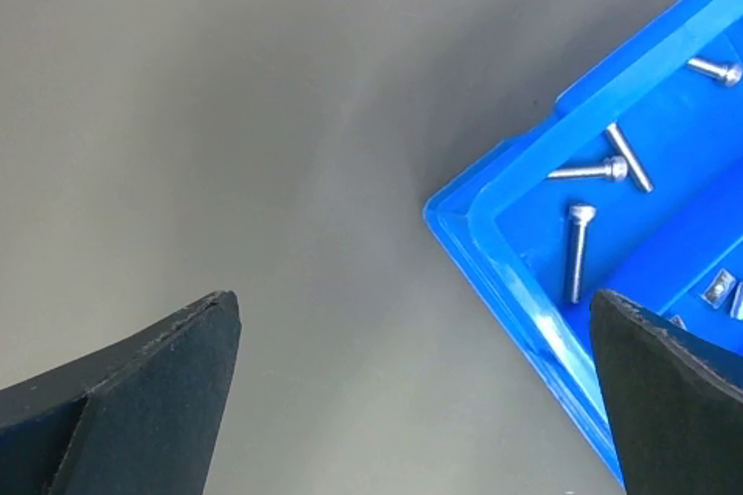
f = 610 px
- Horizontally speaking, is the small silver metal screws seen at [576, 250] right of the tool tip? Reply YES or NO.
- YES
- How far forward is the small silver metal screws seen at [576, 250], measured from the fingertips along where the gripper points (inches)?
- 3.8 in
